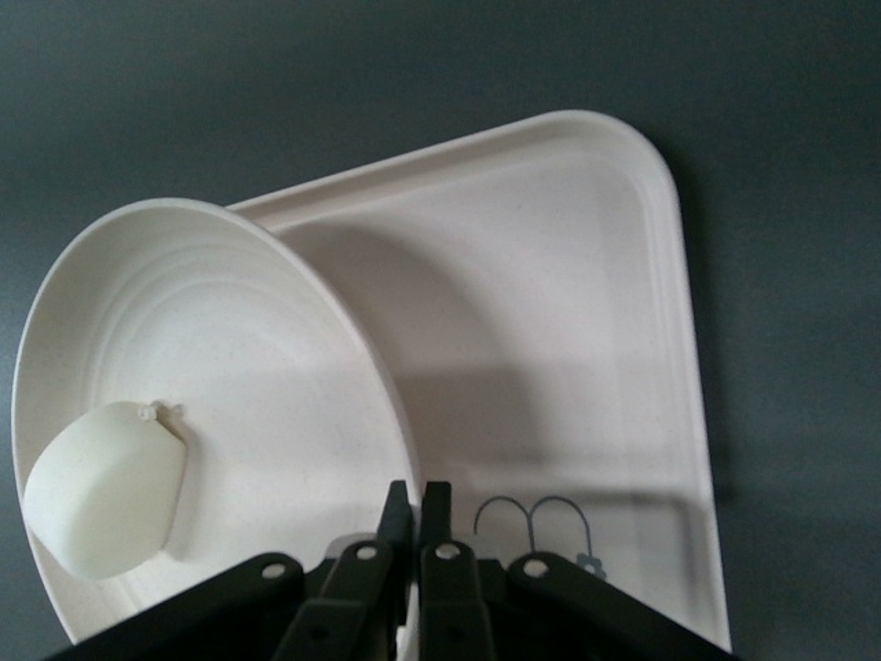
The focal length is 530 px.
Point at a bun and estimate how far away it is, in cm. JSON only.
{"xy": [103, 489], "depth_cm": 20.0}
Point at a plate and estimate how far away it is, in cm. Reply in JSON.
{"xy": [248, 331], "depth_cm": 21.0}
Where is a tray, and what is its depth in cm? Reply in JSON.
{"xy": [578, 303], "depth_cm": 17.0}
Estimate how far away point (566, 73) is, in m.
0.17
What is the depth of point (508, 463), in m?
0.18
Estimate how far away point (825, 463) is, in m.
0.14
